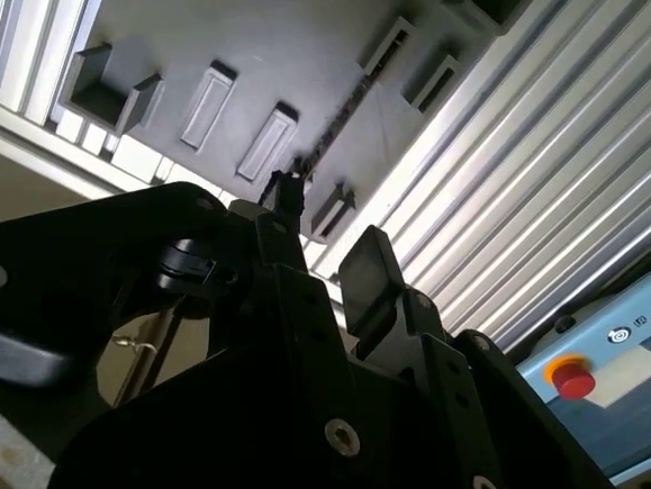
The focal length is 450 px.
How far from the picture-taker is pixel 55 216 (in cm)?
8.0

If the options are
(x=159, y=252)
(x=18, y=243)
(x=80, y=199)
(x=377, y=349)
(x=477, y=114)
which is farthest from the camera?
(x=80, y=199)

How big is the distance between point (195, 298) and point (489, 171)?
0.277 metres

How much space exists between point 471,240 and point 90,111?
28.2 centimetres

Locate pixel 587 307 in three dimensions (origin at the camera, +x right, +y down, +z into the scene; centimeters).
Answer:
(21.6, 5.2, 37.1)

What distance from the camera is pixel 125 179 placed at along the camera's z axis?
0.322 meters

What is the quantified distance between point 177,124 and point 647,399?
459 millimetres

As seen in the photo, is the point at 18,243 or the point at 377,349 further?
the point at 377,349

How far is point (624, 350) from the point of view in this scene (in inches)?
14.20

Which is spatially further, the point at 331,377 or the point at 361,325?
the point at 361,325

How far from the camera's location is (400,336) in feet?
0.350

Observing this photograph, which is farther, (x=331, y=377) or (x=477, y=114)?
(x=477, y=114)

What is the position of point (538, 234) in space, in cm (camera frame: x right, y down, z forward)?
(16.7, -0.8, 35.3)

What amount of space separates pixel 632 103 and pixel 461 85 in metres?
0.117

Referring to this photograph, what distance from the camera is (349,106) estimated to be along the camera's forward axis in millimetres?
290

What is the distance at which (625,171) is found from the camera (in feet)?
1.074

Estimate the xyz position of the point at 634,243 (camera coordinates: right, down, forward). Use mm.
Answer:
(246, -1, 359)

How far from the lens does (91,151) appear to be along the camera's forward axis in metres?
0.309

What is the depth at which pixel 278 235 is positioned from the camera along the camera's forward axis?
4.42 inches

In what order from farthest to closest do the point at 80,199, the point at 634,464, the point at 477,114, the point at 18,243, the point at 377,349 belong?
the point at 634,464
the point at 80,199
the point at 477,114
the point at 377,349
the point at 18,243

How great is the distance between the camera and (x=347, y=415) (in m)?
0.067

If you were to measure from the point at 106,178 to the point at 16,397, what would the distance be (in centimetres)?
29.5

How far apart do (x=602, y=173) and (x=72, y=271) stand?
1.173ft
